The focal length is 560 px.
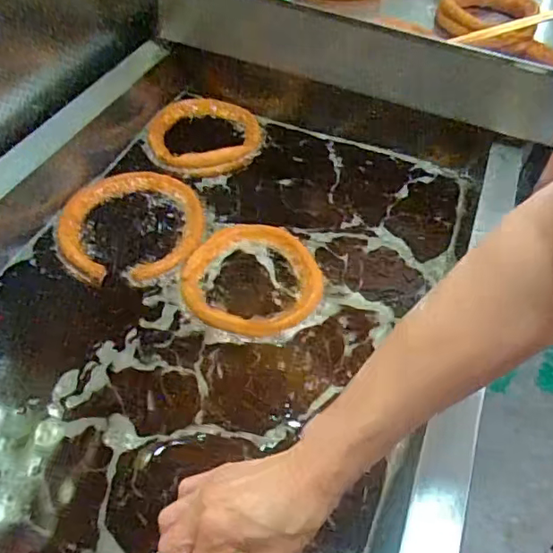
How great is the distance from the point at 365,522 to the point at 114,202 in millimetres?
506

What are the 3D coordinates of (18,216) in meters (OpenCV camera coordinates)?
(-0.327, -0.075, 0.716)

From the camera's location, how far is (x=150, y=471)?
1.688 feet

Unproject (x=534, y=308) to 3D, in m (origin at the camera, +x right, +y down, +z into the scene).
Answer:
(0.151, 0.019, 0.330)

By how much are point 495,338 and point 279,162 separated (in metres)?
0.56

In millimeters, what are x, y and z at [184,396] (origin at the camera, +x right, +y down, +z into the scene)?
(-92, 121, 568)

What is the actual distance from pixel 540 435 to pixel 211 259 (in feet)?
3.36

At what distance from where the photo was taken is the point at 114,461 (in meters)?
0.52

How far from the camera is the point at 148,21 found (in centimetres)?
87.7

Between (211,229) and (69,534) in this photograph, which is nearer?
(69,534)

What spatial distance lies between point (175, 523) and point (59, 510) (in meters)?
0.15

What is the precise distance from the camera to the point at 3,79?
70.2 cm

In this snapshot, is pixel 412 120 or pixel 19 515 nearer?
pixel 19 515

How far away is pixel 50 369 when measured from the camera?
0.57 m

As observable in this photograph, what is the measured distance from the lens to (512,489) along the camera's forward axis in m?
1.27

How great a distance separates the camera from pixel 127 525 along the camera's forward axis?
48.2 centimetres

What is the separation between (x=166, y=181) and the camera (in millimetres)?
789

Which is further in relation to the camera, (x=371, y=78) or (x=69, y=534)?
(x=371, y=78)

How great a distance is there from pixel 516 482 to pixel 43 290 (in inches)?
44.23

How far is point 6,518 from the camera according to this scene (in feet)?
1.56

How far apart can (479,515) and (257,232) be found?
0.91m

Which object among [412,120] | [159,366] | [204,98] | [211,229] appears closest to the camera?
[159,366]

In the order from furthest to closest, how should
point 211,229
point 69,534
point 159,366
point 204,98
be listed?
point 204,98 → point 211,229 → point 159,366 → point 69,534
